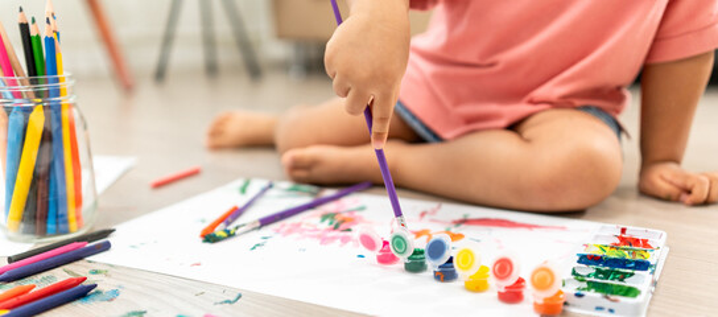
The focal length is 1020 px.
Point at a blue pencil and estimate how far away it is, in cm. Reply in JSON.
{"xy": [58, 144], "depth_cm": 86.6}
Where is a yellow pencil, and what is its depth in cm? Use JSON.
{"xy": [66, 141], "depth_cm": 87.4}
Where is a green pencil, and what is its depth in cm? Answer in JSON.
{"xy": [37, 53], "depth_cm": 84.8}
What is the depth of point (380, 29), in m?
0.801
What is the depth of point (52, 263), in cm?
81.5
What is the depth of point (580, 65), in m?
1.012
